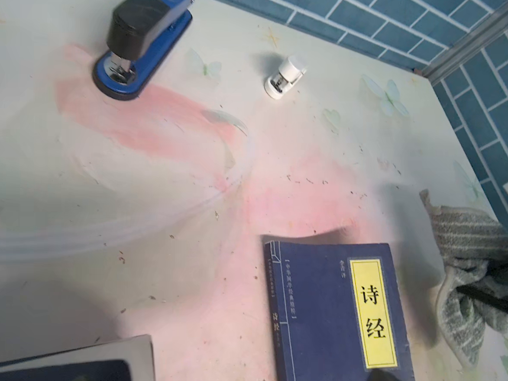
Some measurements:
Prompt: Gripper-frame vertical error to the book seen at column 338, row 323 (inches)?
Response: Down 4.3 in.

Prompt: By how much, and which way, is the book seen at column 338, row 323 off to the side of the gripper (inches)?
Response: Right 3.7 in.

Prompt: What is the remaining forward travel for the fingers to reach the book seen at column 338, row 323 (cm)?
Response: About 12.6 cm.

